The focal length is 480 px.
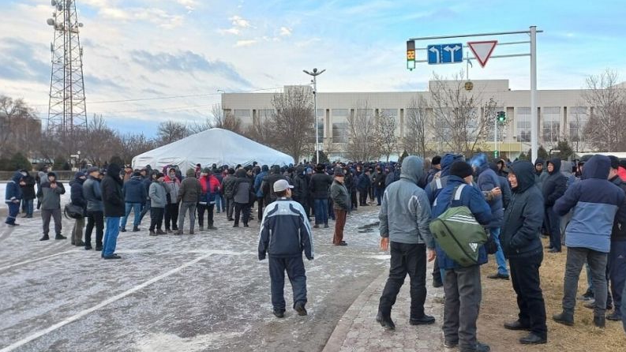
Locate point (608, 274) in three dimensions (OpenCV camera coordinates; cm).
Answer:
(362, 121, 583)

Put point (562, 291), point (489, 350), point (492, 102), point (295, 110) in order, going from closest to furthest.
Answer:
point (489, 350) < point (562, 291) < point (492, 102) < point (295, 110)

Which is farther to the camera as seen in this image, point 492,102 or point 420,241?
point 492,102

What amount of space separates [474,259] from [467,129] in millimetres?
21245

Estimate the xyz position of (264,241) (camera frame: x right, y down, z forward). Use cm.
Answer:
(-63, 84, 616)

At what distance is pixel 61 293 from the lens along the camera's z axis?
24.1 ft

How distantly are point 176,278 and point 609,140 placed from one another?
99.8ft

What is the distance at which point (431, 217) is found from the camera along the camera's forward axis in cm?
530

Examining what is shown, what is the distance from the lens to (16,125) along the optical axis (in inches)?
2556

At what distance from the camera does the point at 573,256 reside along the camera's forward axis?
17.9 feet

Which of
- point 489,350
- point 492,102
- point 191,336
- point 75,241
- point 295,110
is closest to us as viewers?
point 489,350

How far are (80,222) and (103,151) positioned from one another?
44.2 meters

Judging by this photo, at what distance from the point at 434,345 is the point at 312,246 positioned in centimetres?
206

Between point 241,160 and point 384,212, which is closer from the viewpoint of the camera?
point 384,212

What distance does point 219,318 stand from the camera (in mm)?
6136

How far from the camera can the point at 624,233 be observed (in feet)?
17.9

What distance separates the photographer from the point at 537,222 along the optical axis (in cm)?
485

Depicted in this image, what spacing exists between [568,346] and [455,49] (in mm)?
12996

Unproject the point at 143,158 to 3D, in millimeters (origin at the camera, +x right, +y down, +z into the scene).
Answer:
(-8424, -882, 23662)

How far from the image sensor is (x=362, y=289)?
24.7 feet

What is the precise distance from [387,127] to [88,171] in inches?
1461

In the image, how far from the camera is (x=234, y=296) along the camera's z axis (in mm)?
7144

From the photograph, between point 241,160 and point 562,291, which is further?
point 241,160
